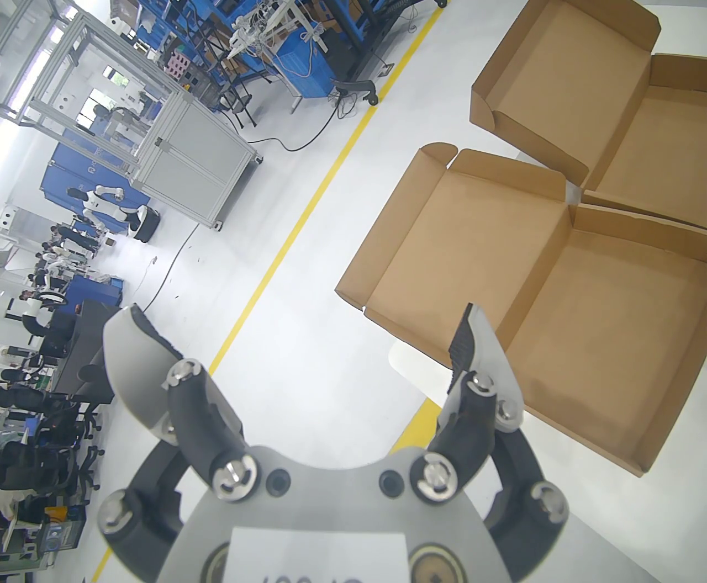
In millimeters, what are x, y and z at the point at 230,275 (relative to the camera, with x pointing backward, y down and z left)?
(-2219, -171, 865)

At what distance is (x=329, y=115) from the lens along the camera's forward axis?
209.7 centimetres

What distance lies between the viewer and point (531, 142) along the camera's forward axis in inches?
14.54

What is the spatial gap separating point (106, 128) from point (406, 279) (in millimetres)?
2705

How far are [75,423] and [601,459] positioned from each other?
4.171 meters

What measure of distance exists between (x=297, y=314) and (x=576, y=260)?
1.368m

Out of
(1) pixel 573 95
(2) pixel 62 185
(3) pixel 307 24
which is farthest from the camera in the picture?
(2) pixel 62 185

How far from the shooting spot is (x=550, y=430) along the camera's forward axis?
1.204 feet

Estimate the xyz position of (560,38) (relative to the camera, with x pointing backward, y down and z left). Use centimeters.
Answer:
(-38.2, -42.6, -37.6)

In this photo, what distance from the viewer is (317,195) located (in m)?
1.876

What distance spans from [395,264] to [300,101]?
2.706 metres

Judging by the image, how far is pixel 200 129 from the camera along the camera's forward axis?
2214 mm

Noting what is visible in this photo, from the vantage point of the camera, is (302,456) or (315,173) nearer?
(302,456)

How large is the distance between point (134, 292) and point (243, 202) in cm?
224.6

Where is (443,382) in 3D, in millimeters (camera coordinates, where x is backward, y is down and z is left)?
(-444, 148, -188)

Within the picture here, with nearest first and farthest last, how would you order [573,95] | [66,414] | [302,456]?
[573,95], [302,456], [66,414]

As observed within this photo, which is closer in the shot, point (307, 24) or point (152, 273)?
point (307, 24)

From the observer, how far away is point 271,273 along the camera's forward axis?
1905 millimetres

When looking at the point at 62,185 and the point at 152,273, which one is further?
the point at 62,185

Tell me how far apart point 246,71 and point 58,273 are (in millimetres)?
4877

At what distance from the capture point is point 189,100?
80.65 inches

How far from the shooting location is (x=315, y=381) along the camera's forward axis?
4.541 feet

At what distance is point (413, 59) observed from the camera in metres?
1.731
